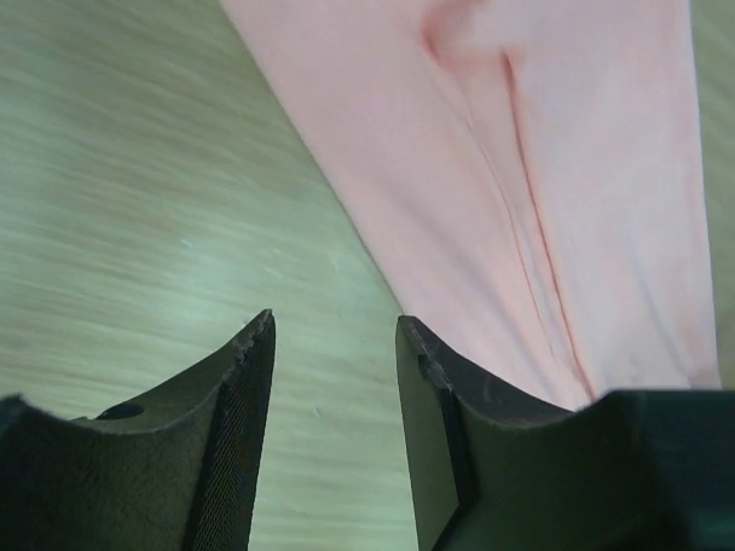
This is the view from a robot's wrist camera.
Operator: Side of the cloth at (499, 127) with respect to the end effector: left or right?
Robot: right
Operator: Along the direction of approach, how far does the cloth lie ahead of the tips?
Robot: roughly 150 mm
